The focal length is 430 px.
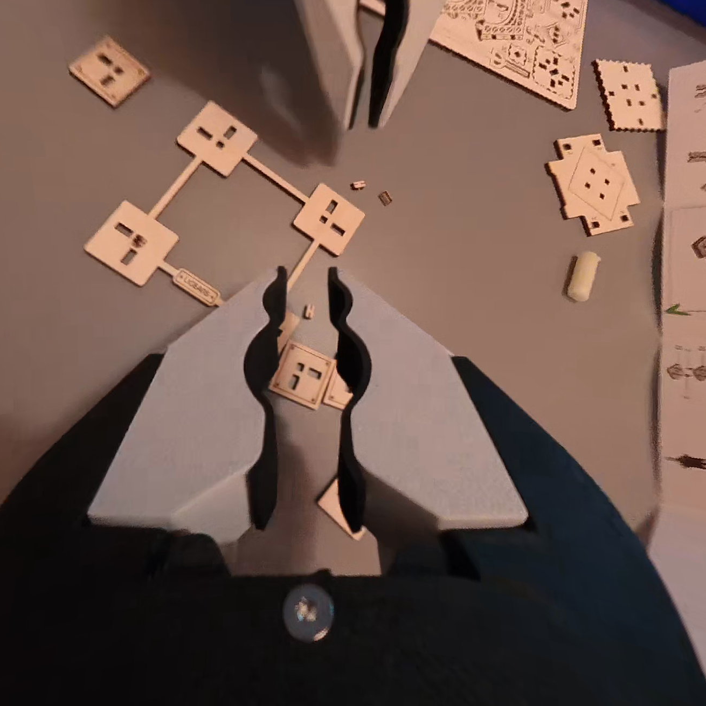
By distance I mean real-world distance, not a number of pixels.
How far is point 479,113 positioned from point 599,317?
126mm

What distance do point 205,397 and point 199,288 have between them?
97mm

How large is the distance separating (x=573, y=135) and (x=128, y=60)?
0.24m

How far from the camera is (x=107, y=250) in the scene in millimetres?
153

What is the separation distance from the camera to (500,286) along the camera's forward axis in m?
0.22

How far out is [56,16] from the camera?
0.15 meters

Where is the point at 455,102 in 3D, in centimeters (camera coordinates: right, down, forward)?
(5.4, -13.4, 22.6)

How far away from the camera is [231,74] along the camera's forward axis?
18.0cm

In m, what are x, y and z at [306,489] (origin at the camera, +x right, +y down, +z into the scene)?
(-0.019, 0.053, 0.178)

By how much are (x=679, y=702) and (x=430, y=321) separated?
0.16 m

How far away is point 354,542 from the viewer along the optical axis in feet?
0.60

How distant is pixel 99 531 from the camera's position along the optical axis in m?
0.06

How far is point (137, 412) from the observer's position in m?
0.08

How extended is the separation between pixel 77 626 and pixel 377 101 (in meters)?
0.18

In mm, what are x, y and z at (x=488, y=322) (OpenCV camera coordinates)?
(64, -16, 219)

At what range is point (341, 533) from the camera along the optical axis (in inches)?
7.14

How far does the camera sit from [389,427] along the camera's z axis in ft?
0.26

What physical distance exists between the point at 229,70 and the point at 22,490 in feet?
0.62
